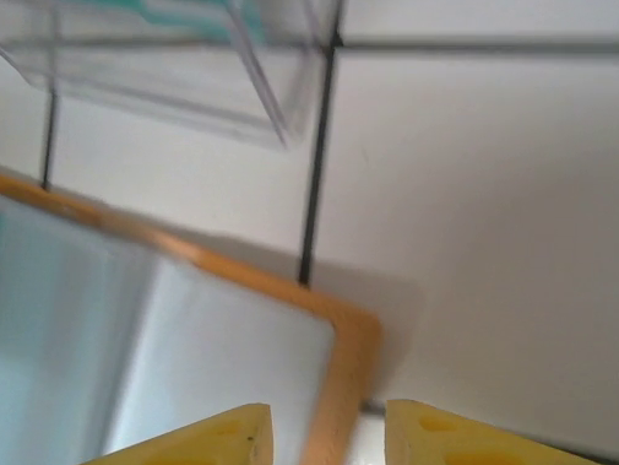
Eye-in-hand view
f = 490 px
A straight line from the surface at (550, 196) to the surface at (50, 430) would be 16.4 cm long.
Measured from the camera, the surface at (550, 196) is 11.9 cm away.
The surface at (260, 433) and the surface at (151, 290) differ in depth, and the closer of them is the surface at (260, 433).
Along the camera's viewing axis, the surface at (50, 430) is 15.3 cm out.
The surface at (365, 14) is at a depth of 13.6 cm.
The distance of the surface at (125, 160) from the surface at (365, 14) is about 8.8 cm.
